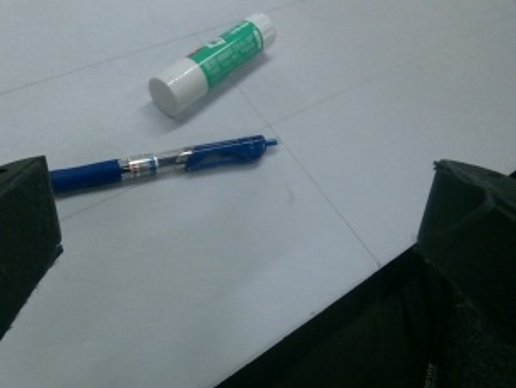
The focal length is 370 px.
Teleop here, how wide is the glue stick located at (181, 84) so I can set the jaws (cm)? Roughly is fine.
Around 2 cm
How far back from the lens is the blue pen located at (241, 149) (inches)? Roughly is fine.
Around 9 in
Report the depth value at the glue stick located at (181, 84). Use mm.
Around 213 mm
